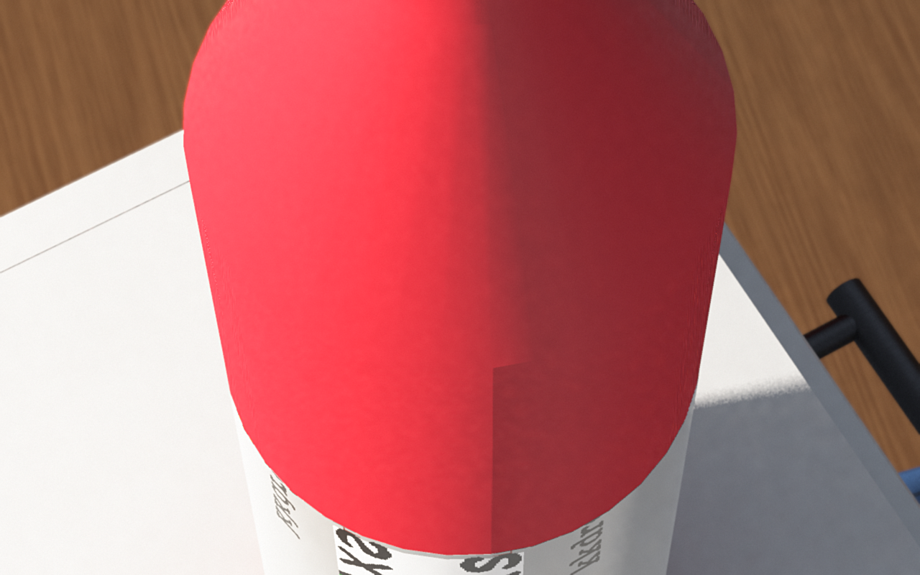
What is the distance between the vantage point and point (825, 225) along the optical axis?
6.923ft

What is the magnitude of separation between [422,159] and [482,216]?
13 mm

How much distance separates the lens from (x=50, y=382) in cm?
67.5

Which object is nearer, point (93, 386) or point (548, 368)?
point (548, 368)

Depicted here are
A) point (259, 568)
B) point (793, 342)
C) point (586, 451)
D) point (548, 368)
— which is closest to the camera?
point (548, 368)

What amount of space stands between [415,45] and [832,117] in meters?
1.793

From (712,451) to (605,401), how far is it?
223 mm

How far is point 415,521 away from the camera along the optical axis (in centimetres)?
47.6

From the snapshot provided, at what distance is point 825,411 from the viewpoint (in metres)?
0.670

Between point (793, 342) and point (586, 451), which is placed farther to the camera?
point (793, 342)

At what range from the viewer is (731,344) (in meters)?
0.678

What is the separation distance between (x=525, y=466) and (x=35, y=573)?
22.9cm

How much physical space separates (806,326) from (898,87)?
0.224m

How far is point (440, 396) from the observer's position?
42.8 centimetres

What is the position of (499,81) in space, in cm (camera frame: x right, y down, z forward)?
(0.6, -2.9, 39.1)

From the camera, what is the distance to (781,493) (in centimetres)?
66.1

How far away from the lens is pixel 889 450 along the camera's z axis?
2026mm

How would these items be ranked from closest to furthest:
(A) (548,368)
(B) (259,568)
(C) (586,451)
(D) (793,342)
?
(A) (548,368)
(C) (586,451)
(B) (259,568)
(D) (793,342)

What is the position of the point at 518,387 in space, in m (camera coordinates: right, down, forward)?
(0.009, 0.015, 0.428)

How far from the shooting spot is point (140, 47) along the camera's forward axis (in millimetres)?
2186

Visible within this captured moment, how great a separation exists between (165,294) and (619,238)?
0.944 feet

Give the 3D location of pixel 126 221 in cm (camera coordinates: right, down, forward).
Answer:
(-8.4, -1.7, 69.5)
